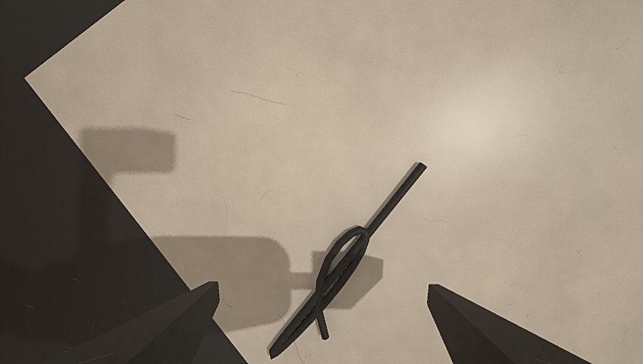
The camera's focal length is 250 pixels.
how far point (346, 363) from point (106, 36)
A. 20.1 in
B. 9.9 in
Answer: B
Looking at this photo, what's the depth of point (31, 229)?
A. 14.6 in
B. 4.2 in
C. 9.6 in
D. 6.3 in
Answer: D
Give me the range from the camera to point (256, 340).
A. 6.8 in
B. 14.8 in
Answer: A
